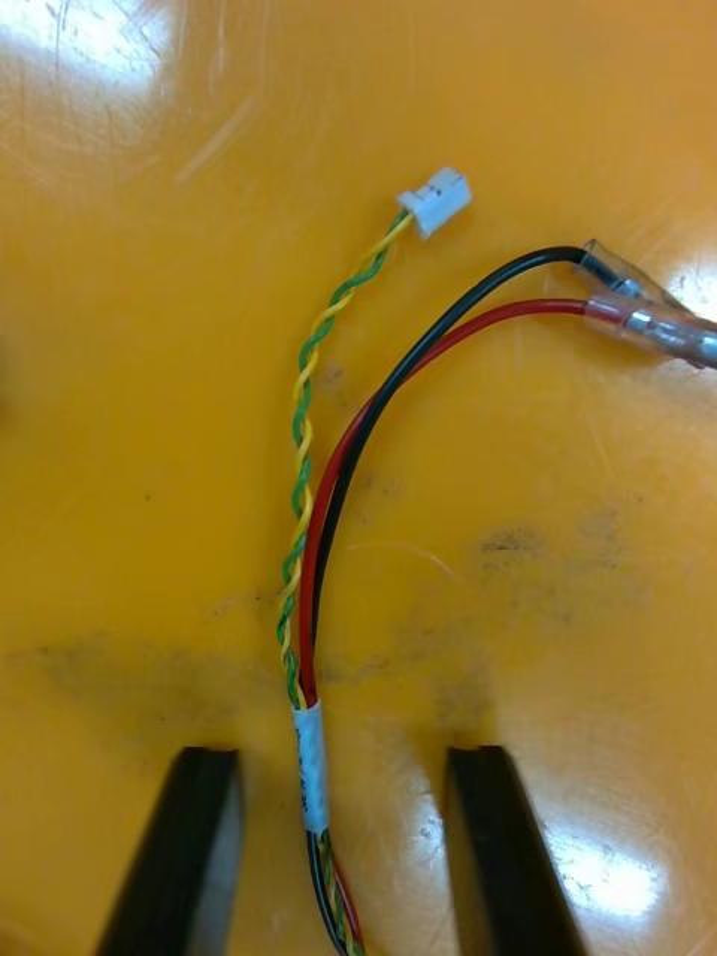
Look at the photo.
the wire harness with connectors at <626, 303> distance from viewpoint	3.1 inches
